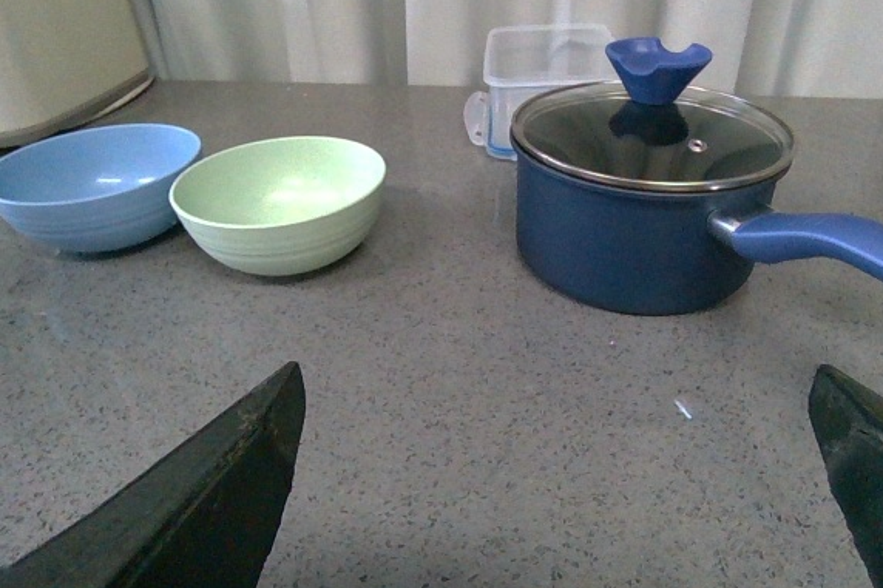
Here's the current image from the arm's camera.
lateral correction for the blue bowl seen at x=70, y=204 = left
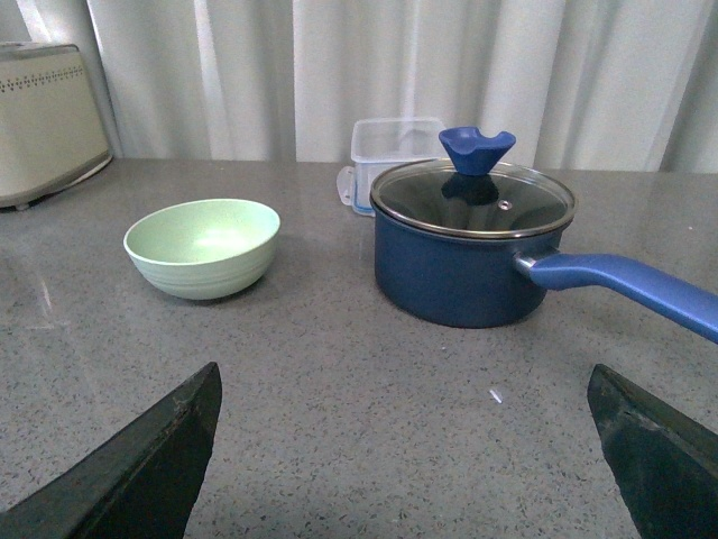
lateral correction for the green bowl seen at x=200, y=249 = left
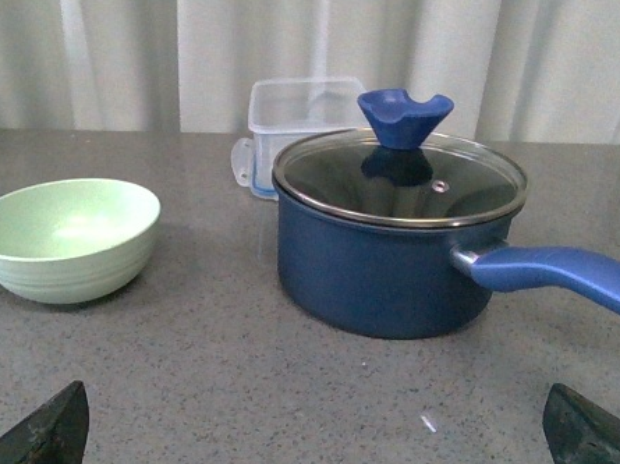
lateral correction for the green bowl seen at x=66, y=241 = left
